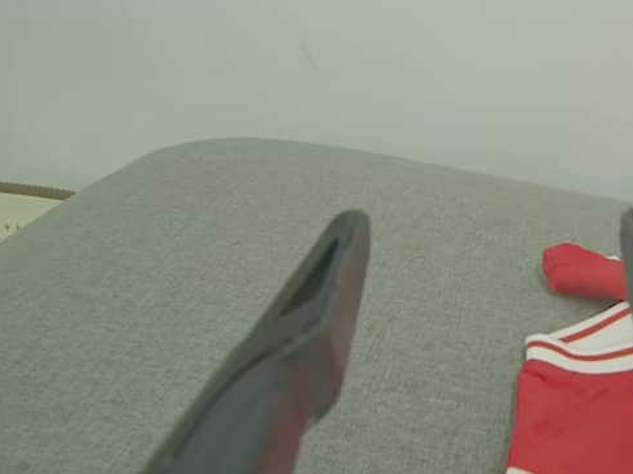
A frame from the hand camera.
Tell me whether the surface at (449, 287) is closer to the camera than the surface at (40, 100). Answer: Yes.
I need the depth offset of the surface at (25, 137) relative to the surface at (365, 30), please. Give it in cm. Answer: Approx. 18.2 cm.
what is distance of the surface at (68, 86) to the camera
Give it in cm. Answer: Approx. 72.1 cm.
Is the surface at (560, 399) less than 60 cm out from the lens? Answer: Yes.
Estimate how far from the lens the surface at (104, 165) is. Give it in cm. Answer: Approx. 75.0 cm.
